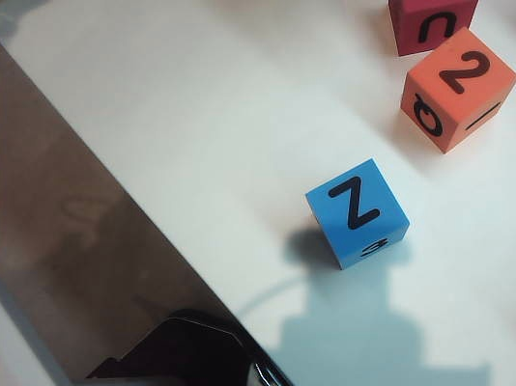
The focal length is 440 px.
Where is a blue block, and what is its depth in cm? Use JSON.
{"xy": [359, 214], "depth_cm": 27.7}
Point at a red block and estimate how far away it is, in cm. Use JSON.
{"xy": [423, 23], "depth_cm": 31.7}
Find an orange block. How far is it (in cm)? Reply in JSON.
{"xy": [460, 86], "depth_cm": 28.6}
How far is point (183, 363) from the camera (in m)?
0.933
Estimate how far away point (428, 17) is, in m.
0.311
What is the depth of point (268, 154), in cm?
34.8
